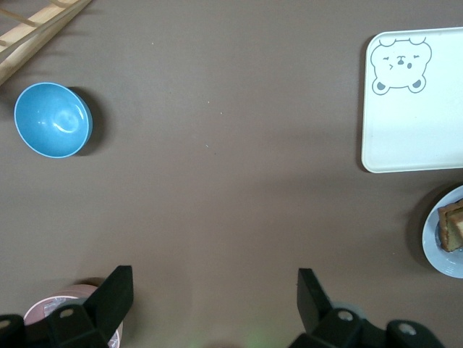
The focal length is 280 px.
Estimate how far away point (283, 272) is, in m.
0.637
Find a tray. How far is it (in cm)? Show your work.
Position in the image: (414, 69)
Edges: (412, 30), (412, 170)
Apparent size = 170 - 30 = 140 px
Actual size: about 27.1 cm
Depth = focal length * actual size / apparent size = 280 * 27.1 / 140 = 54.2 cm
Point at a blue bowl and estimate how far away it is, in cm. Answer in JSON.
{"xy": [53, 122], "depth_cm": 54.8}
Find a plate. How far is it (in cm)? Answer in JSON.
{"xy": [447, 262], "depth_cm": 60.7}
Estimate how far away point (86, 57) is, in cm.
53.4
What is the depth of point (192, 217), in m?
0.607
